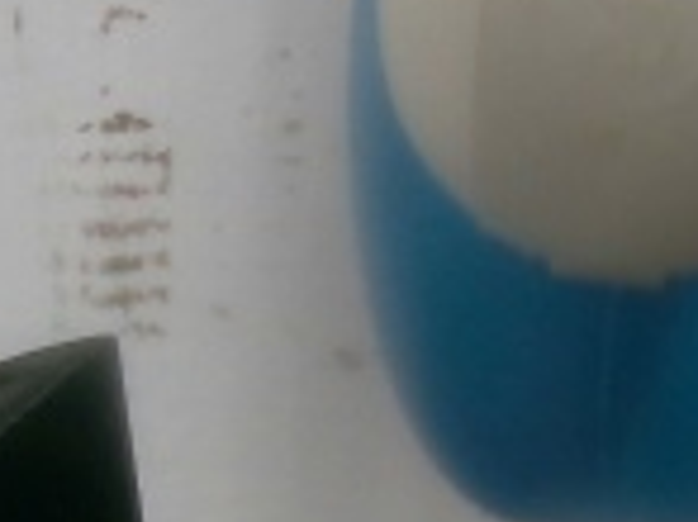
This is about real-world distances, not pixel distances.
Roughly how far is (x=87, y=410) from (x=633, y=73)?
0.190 ft

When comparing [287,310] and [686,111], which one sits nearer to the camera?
[686,111]

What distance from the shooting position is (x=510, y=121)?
0.06 meters

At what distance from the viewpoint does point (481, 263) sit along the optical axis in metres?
0.07

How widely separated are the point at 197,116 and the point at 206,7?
34 millimetres

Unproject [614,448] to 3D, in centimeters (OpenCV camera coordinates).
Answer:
(2.4, 1.7, 8.9)

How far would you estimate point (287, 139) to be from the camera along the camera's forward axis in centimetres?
33.4

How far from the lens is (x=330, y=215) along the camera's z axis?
0.33 m

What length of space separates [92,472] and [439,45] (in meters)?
0.05

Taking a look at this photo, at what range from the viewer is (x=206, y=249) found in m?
0.34

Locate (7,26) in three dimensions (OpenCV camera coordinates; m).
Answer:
(-0.107, -0.074, 0.354)

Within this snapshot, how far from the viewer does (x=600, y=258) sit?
65mm

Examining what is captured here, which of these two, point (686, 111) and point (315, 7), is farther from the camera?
point (315, 7)

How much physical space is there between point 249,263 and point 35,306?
0.07 meters

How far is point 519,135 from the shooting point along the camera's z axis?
0.06 meters

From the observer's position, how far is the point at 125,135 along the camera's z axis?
13.63 inches

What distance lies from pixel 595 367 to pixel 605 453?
0.044ft

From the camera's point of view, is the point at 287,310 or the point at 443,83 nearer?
the point at 443,83

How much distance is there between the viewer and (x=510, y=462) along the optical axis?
95 millimetres

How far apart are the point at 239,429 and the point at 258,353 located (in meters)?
0.03

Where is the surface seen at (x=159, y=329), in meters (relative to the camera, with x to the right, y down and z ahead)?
(-0.060, 0.023, 0.345)
